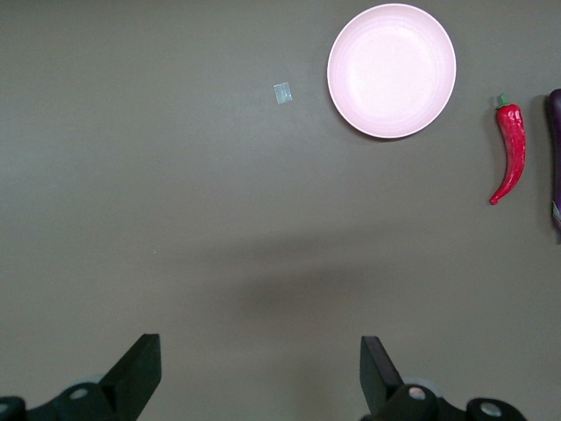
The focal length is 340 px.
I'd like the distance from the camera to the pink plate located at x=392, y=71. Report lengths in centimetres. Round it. Maybe 53 centimetres.
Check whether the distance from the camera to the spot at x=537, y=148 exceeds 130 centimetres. no
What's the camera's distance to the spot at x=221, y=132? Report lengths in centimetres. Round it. Somewhere near 56 centimetres.
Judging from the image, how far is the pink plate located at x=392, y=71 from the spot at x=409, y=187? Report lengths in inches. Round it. Roughly 7 inches.
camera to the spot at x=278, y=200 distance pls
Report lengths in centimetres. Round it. Estimated at 57 centimetres.
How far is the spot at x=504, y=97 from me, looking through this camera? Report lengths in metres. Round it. I'd estimate 0.54 metres.
